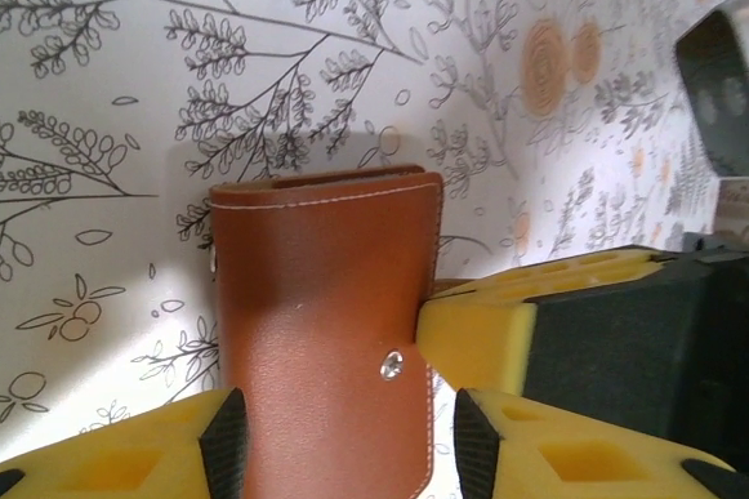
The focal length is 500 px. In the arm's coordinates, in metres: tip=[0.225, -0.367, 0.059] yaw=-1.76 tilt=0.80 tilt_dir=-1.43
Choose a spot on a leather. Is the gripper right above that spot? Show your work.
Leather: pixel (326, 258)
Spot straight below the gripper: (263, 362)
Gap right in the picture ≈ 0.017 m
Gap up in the picture ≈ 0.022 m
Picture right, in the arm's axes = (cos(yaw), sin(yaw)) = (cos(-1.76), sin(-1.76)) = (-0.188, -0.982)
Picture up, in the arm's axes = (-sin(yaw), cos(yaw)) = (0.982, -0.188)
Move = gap right × picture right + gap up × picture up = 0.017 × (-0.188, -0.982) + 0.022 × (0.982, -0.188) = (0.018, -0.021) m
Target = tip + move = (0.225, -0.367) + (0.018, -0.021) = (0.243, -0.388) m
Length of the move = √(0.018² + (-0.021)²) = 0.028 m
Lined up (within 0.02 m)? 0.028 ≥ 0.02, so no
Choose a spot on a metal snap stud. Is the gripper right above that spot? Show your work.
Metal snap stud: pixel (392, 365)
Spot straight below the gripper: (263, 362)
Gap right in the picture ≈ 0.040 m
Gap up in the picture ≈ -0.015 m
Picture right, in the arm's axes = (cos(yaw), sin(yaw)) = (cos(-1.76), sin(-1.76)) = (-0.188, -0.982)
Picture up, in the arm's axes = (-sin(yaw), cos(yaw)) = (0.982, -0.188)
Move = gap right × picture right + gap up × picture up = 0.040 × (-0.188, -0.982) + (-0.015) × (0.982, -0.188) = (-0.022, -0.036) m
Target = tip + move = (0.225, -0.367) + (-0.022, -0.036) = (0.203, -0.403) m
Length of the move = √((-0.022)² + (-0.036)²) = 0.042 m
Lined up (within 0.02 m)? 0.042 ≥ 0.02, so no
